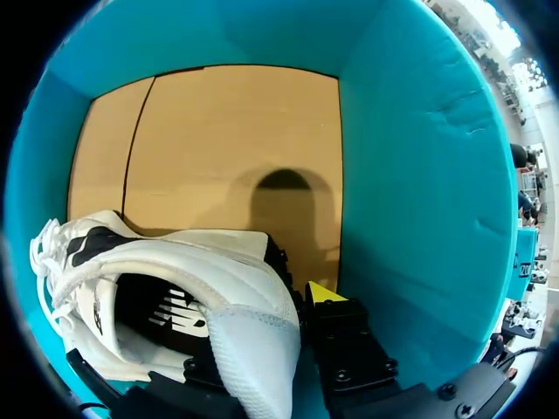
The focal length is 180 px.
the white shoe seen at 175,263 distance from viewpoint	6.6 cm
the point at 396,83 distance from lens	7.2 cm
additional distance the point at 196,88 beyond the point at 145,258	6.7 cm
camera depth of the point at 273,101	14.3 cm
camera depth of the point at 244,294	6.5 cm
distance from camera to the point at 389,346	7.3 cm
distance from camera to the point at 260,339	5.4 cm
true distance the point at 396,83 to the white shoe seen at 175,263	14.6 cm
